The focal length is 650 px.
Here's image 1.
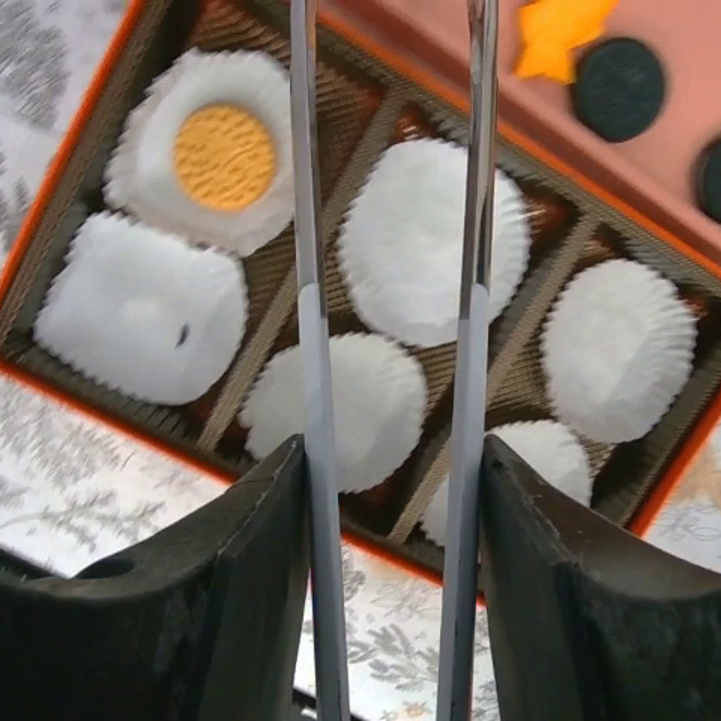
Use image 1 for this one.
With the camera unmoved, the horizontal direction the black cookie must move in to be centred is left.
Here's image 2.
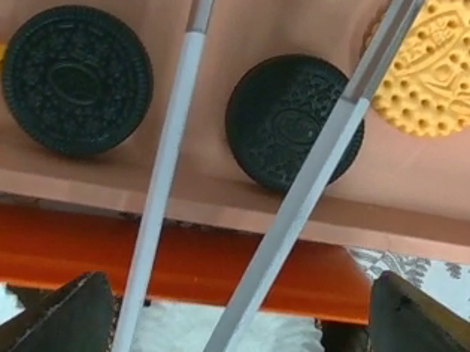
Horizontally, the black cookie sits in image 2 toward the left.
